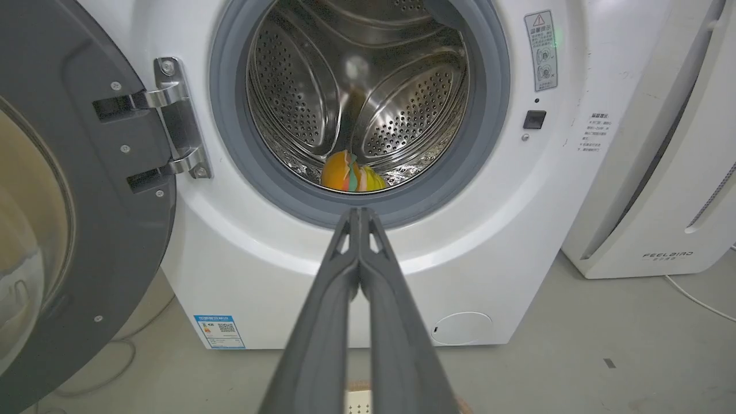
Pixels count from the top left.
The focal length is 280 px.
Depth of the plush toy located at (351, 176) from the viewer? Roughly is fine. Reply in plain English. The camera is separated from the plush toy located at (351, 176) by 21 in.
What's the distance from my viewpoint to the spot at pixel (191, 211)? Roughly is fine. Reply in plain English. The estimated depth of the spot at pixel (191, 211) from the camera is 15 in.
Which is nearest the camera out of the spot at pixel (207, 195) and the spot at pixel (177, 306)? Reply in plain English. Of the spot at pixel (207, 195) and the spot at pixel (177, 306), the lower depth value goes to the spot at pixel (207, 195).
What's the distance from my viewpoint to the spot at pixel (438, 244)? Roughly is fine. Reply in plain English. The spot at pixel (438, 244) appears at a camera distance of 17 in.
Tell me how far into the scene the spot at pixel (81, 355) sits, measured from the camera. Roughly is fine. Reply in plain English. The spot at pixel (81, 355) lies at roughly 12 in from the camera.
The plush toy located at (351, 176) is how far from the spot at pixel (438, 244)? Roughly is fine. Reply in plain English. Taking depth into account, the spot at pixel (438, 244) and the plush toy located at (351, 176) are 8 in apart.
